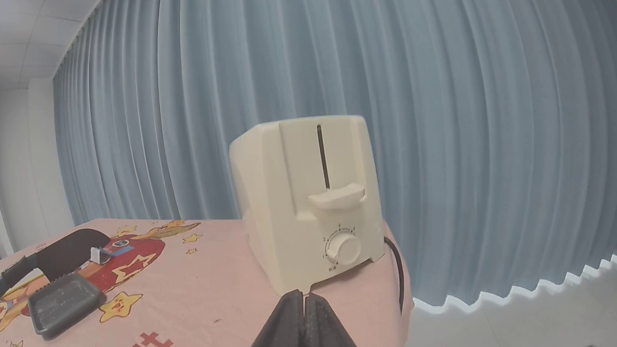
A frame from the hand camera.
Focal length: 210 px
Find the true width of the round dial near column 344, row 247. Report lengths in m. 0.031 m
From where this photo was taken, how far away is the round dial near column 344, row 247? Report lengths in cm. 17.9 cm
